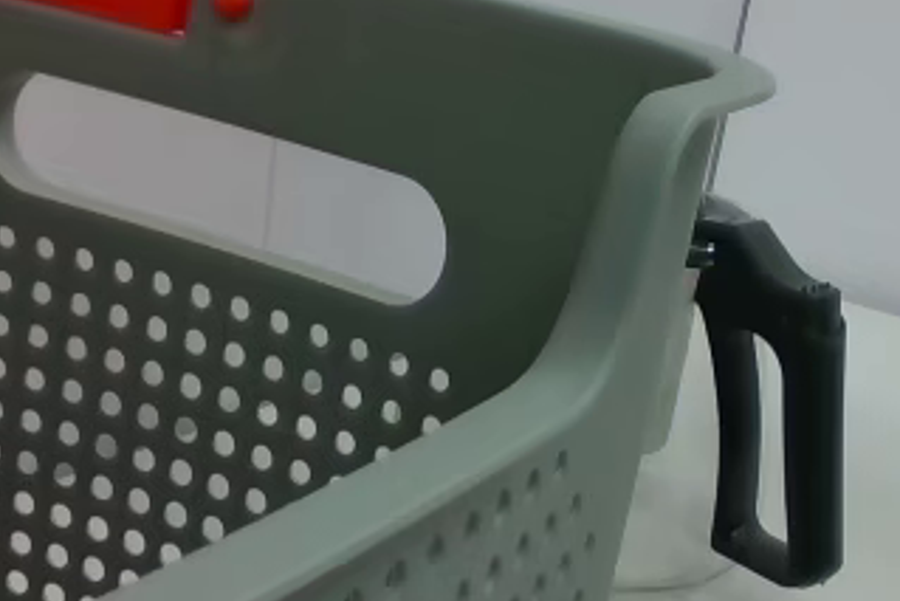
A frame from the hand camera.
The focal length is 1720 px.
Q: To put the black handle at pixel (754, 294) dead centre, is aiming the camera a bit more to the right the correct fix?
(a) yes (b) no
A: a
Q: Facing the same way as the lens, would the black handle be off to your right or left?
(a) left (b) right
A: b
